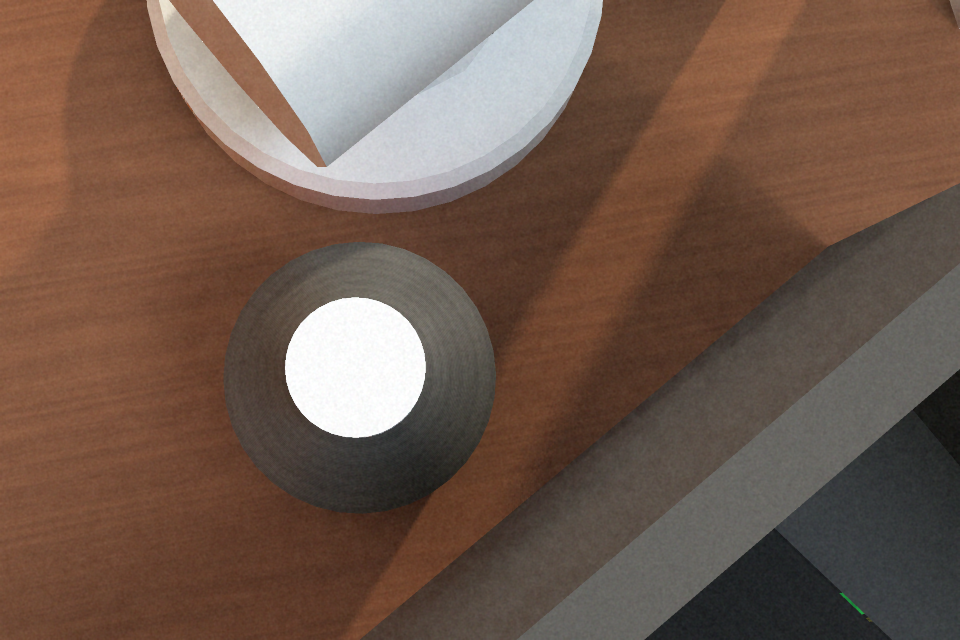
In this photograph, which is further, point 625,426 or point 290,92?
point 625,426

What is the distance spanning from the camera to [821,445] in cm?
26.0

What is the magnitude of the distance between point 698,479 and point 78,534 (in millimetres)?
260

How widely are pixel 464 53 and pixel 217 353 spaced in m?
0.155

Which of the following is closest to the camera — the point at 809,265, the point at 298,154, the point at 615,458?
the point at 615,458

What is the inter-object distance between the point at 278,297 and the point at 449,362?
0.143 ft

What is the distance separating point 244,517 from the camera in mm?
472

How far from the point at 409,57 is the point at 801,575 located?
0.597 feet

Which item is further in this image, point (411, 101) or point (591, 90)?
point (591, 90)

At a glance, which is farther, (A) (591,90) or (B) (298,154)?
(A) (591,90)

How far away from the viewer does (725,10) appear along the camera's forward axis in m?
0.492

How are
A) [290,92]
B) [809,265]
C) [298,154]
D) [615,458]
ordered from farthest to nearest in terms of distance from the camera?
[809,265]
[298,154]
[615,458]
[290,92]

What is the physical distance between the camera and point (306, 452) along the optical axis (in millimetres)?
363

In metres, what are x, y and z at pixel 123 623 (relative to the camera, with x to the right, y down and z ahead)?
(-0.105, 0.090, 0.467)

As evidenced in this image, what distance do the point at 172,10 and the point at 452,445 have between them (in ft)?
0.527

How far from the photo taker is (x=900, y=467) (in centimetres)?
48.0

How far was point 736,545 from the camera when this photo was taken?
0.258 m

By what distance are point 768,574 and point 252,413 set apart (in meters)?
0.152

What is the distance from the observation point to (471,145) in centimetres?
44.9

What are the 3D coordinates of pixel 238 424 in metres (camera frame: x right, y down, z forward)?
(-0.057, 0.025, 0.376)

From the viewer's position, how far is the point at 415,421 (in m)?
0.359

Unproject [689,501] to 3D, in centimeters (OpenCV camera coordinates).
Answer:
(3.4, 3.0, 25.8)

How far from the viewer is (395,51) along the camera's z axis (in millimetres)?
336
